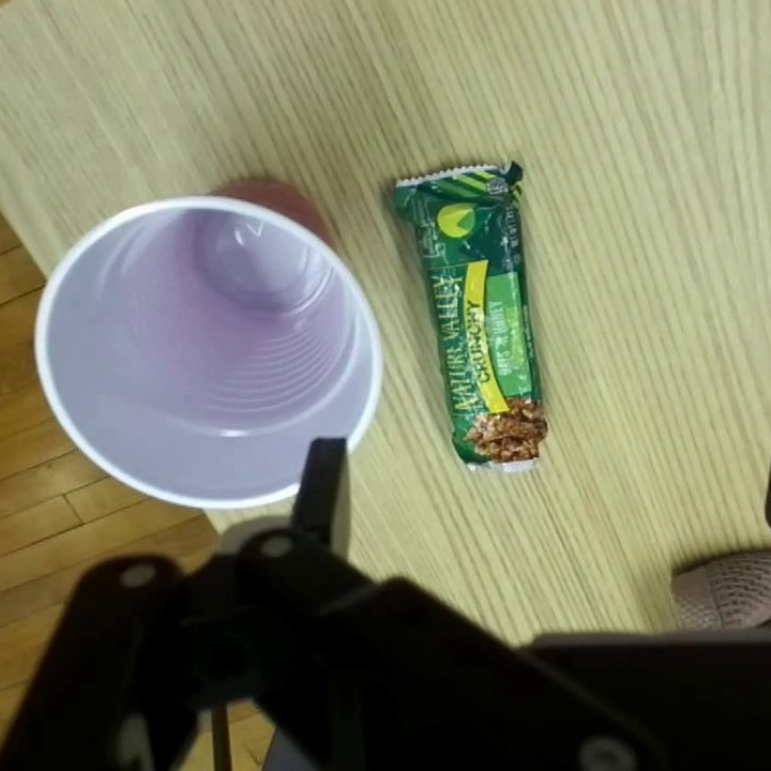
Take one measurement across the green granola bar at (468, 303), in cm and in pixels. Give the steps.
Real span ≈ 12.8 cm
Edges: (456, 169), (484, 465)
Span in pixels = √((484 − 456)² + (465 − 169)²) = 297 px
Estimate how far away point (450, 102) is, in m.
0.30
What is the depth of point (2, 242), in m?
1.02
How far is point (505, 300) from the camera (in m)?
0.31
